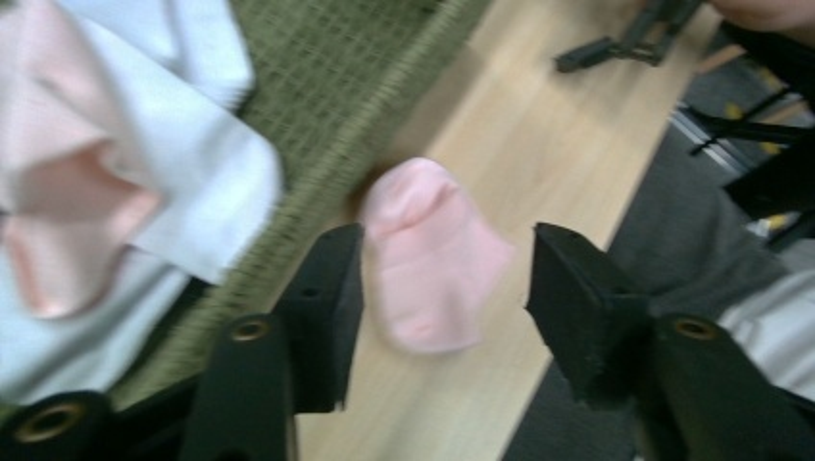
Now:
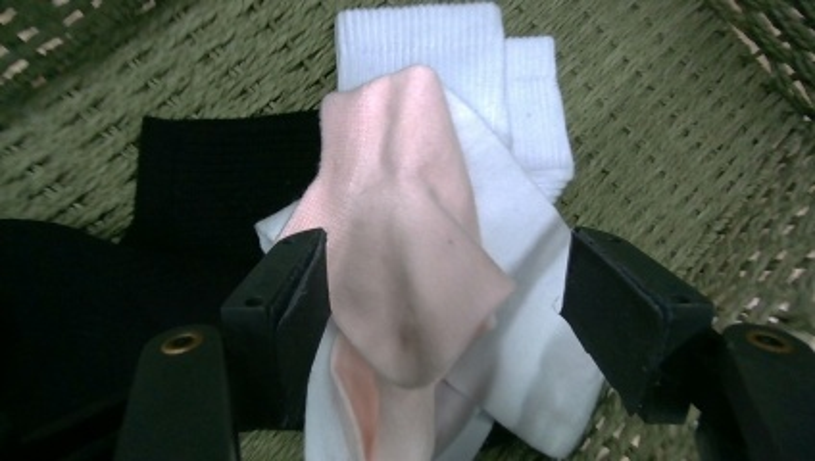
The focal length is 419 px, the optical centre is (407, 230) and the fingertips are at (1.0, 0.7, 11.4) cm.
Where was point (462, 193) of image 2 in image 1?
[90, 85]
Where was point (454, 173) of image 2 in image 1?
[76, 70]
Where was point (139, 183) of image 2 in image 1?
out of view
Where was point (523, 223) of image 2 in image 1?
[190, 120]
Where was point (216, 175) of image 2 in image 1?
out of view
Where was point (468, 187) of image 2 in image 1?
[108, 87]
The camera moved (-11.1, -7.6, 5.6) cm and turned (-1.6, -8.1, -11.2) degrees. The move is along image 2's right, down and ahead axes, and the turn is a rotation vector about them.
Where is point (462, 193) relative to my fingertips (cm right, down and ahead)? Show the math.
Same point in image 1: (90, 85)
Lens distortion: small
With the camera's turn undone = (90, 85) rotated by (1.6, 8.1, 11.2) degrees = (203, 35)
Disparity in x = 203 - 462 = -259 px
Pixels from centre = 203 - 407 = -204 px
Depth = (focal length * move right - pixels from centre * move ahead) / disparity = (419 * (-11.1) - (-204) * 5.6) / (-259) = (-4650.9 - (-1142.4)) / (-259) = -3508.5 / (-259) = 13.5 cm
Right of the camera = (x - centre x) * depth / focal length = (462 - 407) * 13.5 / 419 = 1.8 cm
Down from the camera = (y - centre y) * depth / focal length = (193 - 230) * 13.5 / 419 = -1.2 cm
From the fingertips = (right, down, depth) - fingertips = (1.8, -1.2, 13.5) - (1.0, 0.7, 11.4) = (0.8, -1.9, 2.1) cm
Is that point where the fingertips would close? no
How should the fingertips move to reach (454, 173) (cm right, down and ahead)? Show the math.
Same point in image 1: (76, 70)
Lens distortion: small
With the camera's turn undone = (76, 70) rotated by (1.6, 8.1, 11.2) degrees = (194, 20)
Disparity in x = 194 - 454 = -260 px
Pixels from centre = 194 - 407 = -213 px
Depth = (focal length * move right - pixels from centre * move ahead) / disparity = (419 * (-11.1) - (-213) * 5.6) / (-260) = (-4650.9 - (-1192.8)) / (-260) = -3458.1 / (-260) = 13.3 cm
Right of the camera = (x - centre x) * depth / focal length = (454 - 407) * 13.3 / 419 = 1.5 cm
Down from the camera = (y - centre y) * depth / focal length = (173 - 230) * 13.3 / 419 = -1.8 cm
From the fingertips = (right, down, depth) - fingertips = (1.5, -1.8, 13.3) - (1.0, 0.7, 11.4) = (0.5, -2.5, 1.9) cm
Is that point where the fingertips would close? no
